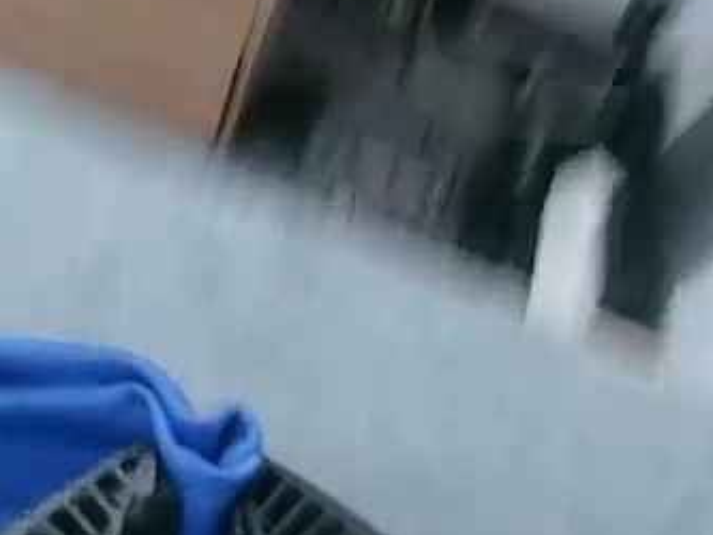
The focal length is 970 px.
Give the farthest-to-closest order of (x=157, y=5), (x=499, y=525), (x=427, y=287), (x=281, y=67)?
(x=281, y=67)
(x=157, y=5)
(x=427, y=287)
(x=499, y=525)

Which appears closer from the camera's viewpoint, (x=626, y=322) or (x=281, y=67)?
(x=626, y=322)

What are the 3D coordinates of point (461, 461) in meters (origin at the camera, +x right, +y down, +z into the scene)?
(0.038, 0.071, 0.358)

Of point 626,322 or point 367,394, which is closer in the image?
point 367,394

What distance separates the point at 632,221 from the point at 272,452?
3.545 ft

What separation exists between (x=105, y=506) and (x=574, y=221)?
1231 millimetres

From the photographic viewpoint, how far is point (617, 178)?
4.632ft

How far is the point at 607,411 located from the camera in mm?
390

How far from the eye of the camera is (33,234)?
1.156ft

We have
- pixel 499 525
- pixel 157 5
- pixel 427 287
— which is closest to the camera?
pixel 499 525

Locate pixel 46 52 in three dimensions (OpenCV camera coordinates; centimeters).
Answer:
(-38.2, -26.5, 118.7)

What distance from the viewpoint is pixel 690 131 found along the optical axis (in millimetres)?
1349

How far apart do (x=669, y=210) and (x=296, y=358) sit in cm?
104.1

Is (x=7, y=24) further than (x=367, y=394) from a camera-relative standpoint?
Yes

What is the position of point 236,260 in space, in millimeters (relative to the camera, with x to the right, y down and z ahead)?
(-46, -3, 375)

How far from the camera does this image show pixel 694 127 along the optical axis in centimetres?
134.8

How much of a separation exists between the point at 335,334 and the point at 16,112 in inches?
6.09

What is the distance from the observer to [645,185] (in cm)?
141.7

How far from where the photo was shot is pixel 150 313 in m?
0.349

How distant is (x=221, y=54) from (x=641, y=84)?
2.419 ft

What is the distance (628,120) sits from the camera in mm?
1529

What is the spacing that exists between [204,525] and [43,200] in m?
0.263

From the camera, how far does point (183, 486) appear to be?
0.123 m
